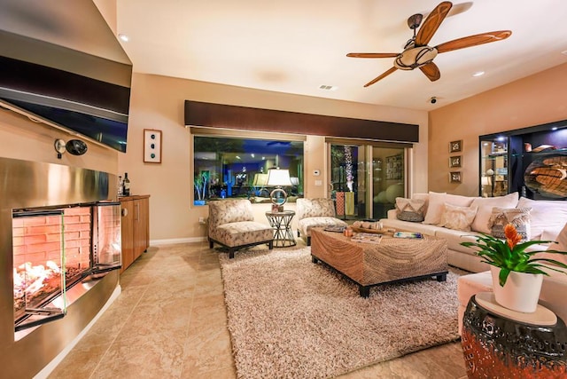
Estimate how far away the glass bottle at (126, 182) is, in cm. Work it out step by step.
Edges: (126, 172), (126, 195)
Actual span ≈ 34.2 cm
Span in the image = 195 - 172 = 23 px
Focal length ≈ 230 px
Depth = focal length · actual span / span in the image = 230 · 34.2 / 23 = 342.0 cm
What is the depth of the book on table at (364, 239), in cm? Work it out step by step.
Edges: (351, 236), (382, 239)
Actual span ≈ 30.6 cm
Span in the image = √((382 - 351)² + (239 - 236)²) = 31 px
Depth = focal length · actual span / span in the image = 230 · 30.6 / 31 = 227.0 cm
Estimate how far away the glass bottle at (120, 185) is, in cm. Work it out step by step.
Edges: (120, 175), (120, 196)
Actual span ≈ 29.9 cm
Span in the image = 196 - 175 = 21 px
Depth = focal length · actual span / span in the image = 230 · 29.9 / 21 = 327.5 cm
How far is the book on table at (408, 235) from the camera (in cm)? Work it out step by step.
Edges: (393, 234), (423, 235)
Actual span ≈ 31.4 cm
Span in the image = √((423 - 393)² + (235 - 234)²) = 30 px
Depth = focal length · actual span / span in the image = 230 · 31.4 / 30 = 240.7 cm
